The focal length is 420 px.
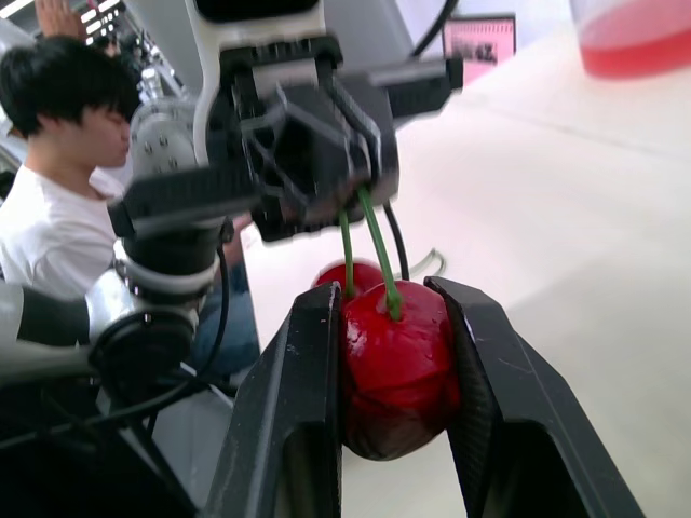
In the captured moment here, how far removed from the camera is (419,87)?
13.5 cm

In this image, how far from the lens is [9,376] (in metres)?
0.255

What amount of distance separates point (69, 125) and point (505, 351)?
993 mm

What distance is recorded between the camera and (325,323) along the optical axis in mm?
73

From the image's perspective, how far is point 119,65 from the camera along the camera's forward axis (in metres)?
0.854

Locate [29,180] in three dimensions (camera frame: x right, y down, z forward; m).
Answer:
(-0.634, -0.154, 0.832)

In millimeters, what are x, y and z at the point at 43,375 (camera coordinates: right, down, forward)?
(-193, 74, 264)

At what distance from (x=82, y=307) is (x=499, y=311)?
0.301 meters

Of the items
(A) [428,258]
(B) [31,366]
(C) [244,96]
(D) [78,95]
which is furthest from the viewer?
(D) [78,95]

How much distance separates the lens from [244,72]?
127 millimetres

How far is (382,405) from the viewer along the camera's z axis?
0.067 m

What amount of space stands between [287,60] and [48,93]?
2.964 feet

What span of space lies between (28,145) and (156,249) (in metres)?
0.819

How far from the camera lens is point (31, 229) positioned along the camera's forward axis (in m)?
0.786

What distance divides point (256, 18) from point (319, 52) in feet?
0.078

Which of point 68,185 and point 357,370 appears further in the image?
point 68,185

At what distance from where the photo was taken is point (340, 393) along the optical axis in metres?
0.069

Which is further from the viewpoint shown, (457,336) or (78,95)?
(78,95)

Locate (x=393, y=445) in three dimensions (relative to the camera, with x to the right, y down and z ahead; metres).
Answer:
(0.008, 0.032, 0.071)

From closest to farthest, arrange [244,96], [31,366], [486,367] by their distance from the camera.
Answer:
[486,367] < [244,96] < [31,366]

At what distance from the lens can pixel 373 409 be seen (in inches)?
2.67

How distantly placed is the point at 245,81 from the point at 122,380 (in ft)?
0.806
